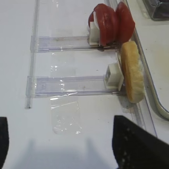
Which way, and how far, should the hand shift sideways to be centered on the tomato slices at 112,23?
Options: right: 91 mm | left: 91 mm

right: 91 mm

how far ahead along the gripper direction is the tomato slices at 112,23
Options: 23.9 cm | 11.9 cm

23.9 cm

